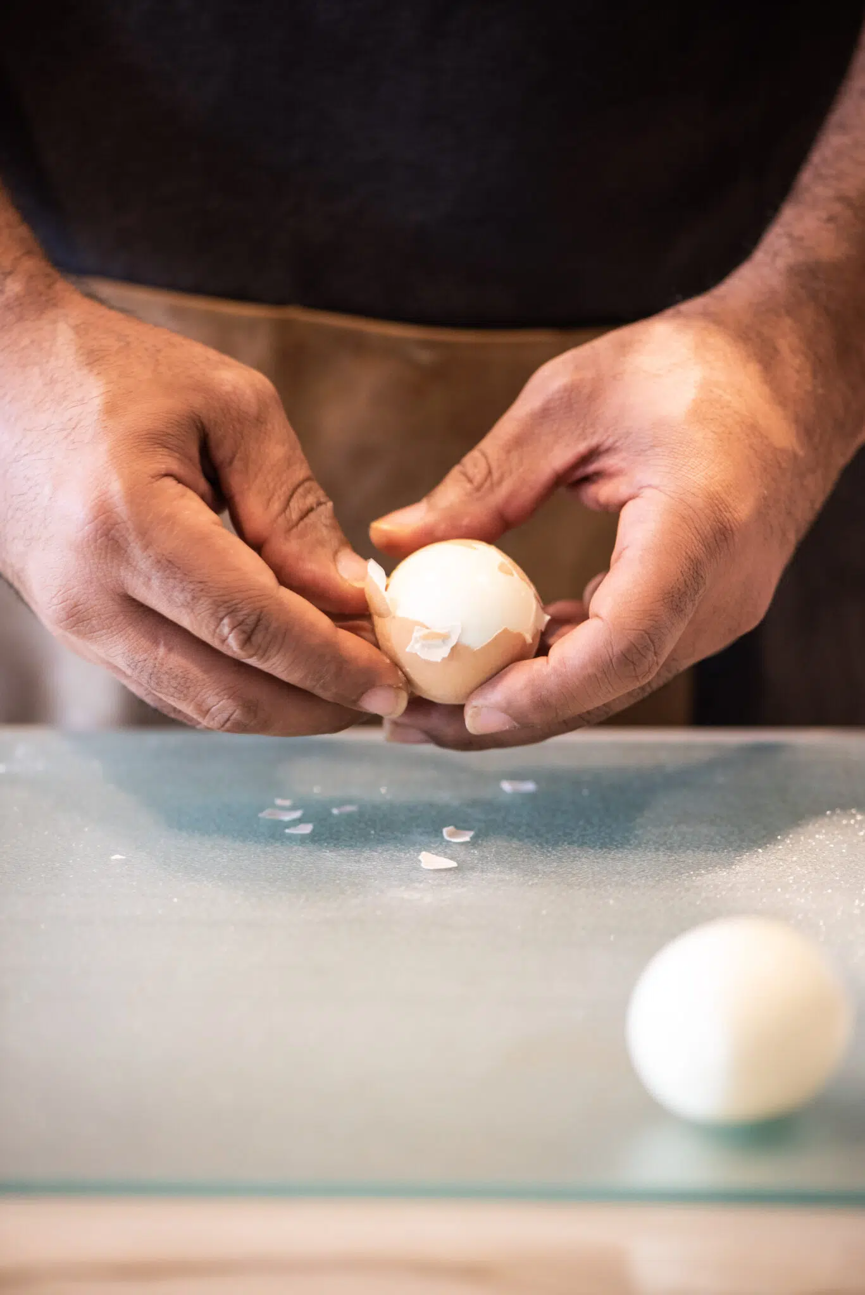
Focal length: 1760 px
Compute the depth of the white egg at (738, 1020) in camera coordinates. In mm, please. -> 362 millimetres
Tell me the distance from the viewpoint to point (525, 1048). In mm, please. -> 382 millimetres
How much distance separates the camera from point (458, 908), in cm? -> 43.9 centimetres
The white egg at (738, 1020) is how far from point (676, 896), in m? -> 0.086 metres
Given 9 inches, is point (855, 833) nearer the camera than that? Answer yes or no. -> no
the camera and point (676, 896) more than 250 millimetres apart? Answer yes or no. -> yes
